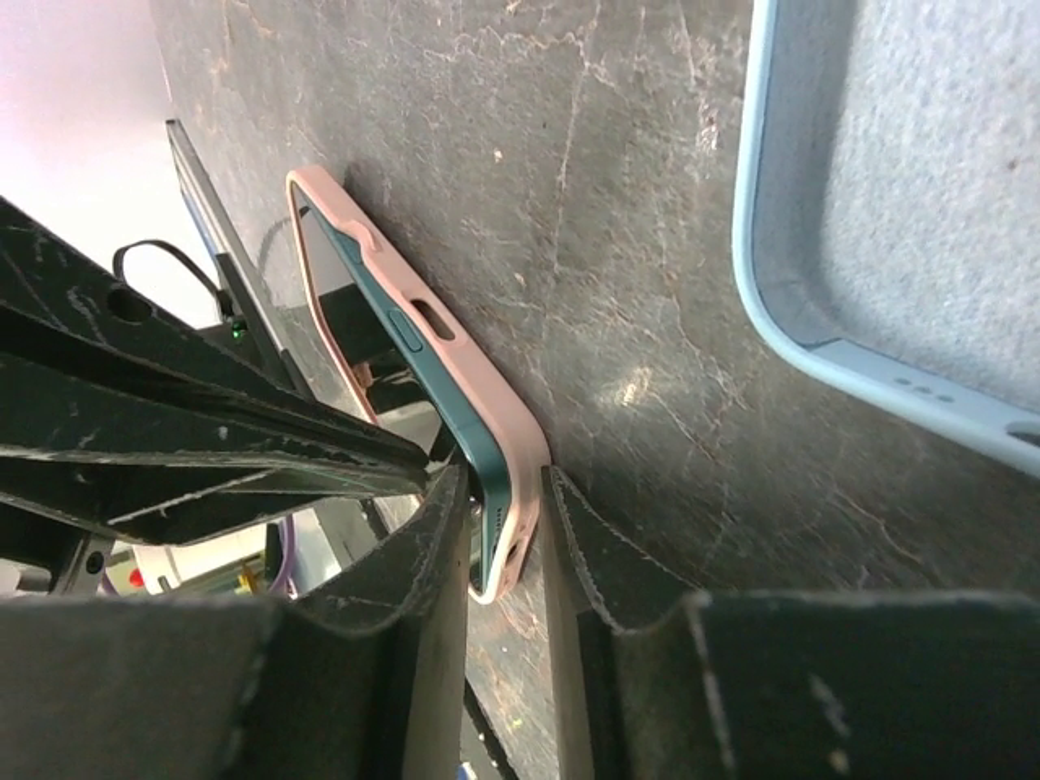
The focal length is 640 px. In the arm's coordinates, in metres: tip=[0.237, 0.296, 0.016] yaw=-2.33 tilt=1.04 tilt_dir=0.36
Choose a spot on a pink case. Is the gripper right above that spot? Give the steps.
Pink case: pixel (504, 413)
Spot straight below the gripper: (508, 480)
Offset right in the image: about -0.007 m
Offset up in the image: about 0.013 m
Image right, in the arm's axes = (cos(yaw), sin(yaw)) = (cos(-2.33), sin(-2.33)) = (-0.688, -0.725)
Image up, in the arm's axes = (-sin(yaw), cos(yaw)) = (0.725, -0.688)
Move = offset right * image right + offset up * image up = -0.007 * (-0.688, -0.725) + 0.013 * (0.725, -0.688) = (0.014, -0.004) m
Target = tip + move = (0.237, 0.296) + (0.014, -0.004) = (0.251, 0.292) m
Length of the move = sqrt(0.014^2 + (-0.004)^2) = 0.015 m
Lined up (within 0.02 m)? 0.015 < 0.02, so yes
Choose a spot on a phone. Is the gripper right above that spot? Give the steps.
Phone: pixel (424, 381)
Spot straight below the gripper: (508, 480)
Offset right in the image: about -0.026 m
Offset up in the image: about 0.017 m
Image right, in the arm's axes = (cos(yaw), sin(yaw)) = (cos(-2.33), sin(-2.33)) = (-0.688, -0.725)
Image up, in the arm's axes = (-sin(yaw), cos(yaw)) = (0.725, -0.688)
Move = offset right * image right + offset up * image up = -0.026 * (-0.688, -0.725) + 0.017 * (0.725, -0.688) = (0.030, 0.007) m
Target = tip + move = (0.237, 0.296) + (0.030, 0.007) = (0.267, 0.303) m
Length of the move = sqrt(0.030^2 + 0.007^2) = 0.031 m
Lined up (within 0.02 m)? 0.031 >= 0.02, so no
